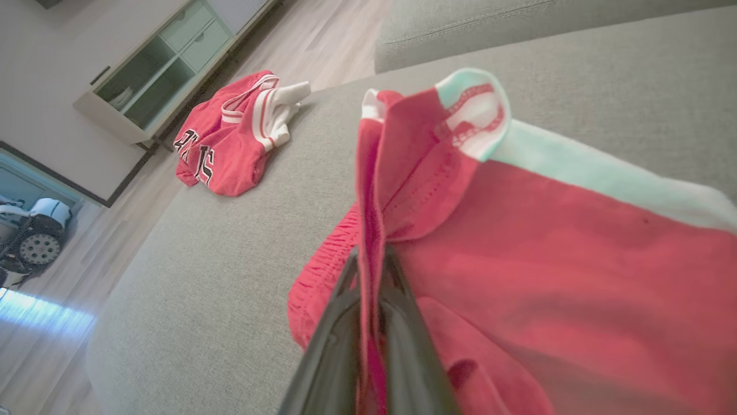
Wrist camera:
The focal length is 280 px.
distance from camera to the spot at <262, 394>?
18.3 cm.
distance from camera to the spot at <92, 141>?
173.4 cm.
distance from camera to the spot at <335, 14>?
177.6 cm.
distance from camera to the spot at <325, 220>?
23.0 cm.
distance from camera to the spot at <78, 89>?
162.5 cm.
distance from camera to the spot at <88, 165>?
174.2 cm.
